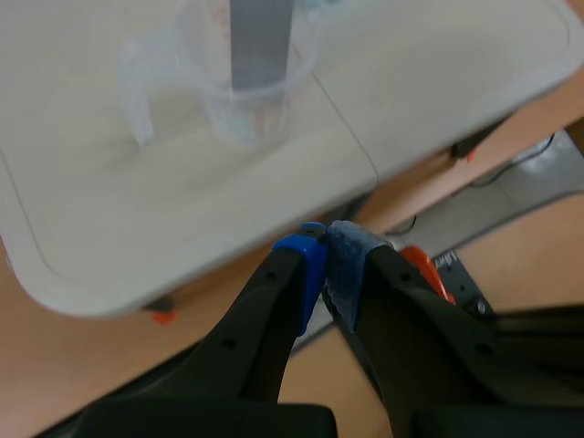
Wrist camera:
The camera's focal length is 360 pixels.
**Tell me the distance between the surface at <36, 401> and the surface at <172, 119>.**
Around 37.8 centimeters.

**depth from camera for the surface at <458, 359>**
Around 6.5 centimeters.

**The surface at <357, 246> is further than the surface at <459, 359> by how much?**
Around 4.8 centimeters.

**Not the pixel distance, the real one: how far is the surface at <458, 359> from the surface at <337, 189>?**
Around 22.6 centimeters.

